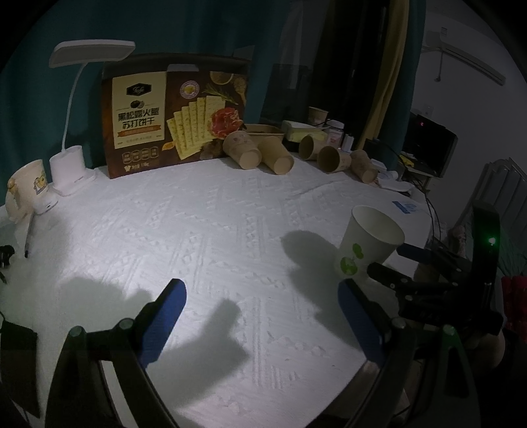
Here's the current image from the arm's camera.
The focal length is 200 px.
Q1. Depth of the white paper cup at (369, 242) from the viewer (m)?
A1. Approx. 0.185 m

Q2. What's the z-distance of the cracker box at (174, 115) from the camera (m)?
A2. Approx. 0.357 m

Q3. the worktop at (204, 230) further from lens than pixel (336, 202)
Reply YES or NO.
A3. NO

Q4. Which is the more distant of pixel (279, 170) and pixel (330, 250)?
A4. Pixel (279, 170)

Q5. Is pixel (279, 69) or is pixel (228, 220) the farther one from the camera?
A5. Pixel (279, 69)

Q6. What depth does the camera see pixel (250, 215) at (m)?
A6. Approx. 0.320 m

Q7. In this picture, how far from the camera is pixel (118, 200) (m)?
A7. Approx. 0.296 m

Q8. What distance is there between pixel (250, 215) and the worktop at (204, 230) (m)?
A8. Approx. 0.079 m

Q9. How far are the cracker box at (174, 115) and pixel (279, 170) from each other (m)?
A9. Approx. 0.268 m

